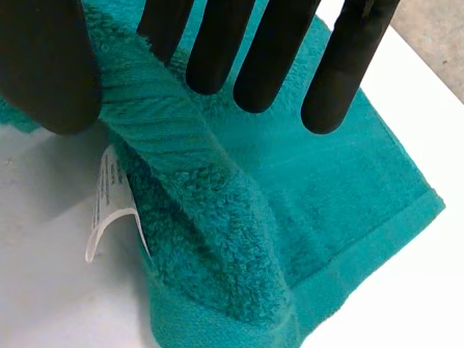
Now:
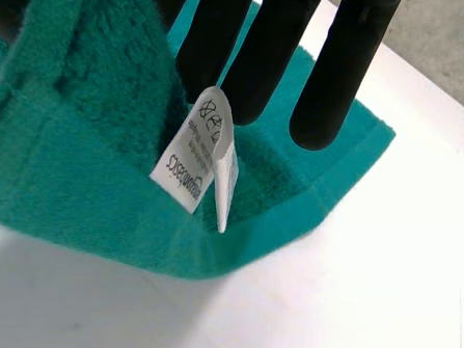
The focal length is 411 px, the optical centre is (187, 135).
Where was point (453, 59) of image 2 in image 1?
out of view
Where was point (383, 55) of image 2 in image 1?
[435, 89]
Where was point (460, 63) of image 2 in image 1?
out of view
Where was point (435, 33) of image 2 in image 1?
out of view
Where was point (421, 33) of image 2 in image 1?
out of view
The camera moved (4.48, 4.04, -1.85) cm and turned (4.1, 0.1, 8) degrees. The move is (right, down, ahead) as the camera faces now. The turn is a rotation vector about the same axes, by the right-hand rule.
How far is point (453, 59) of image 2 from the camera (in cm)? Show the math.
Same point in image 1: out of view, so can't triangulate
Depth by eye ~ 54.5 cm
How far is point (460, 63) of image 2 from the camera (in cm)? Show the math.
Same point in image 1: out of view, so can't triangulate
Depth by eye ~ 54.3 cm
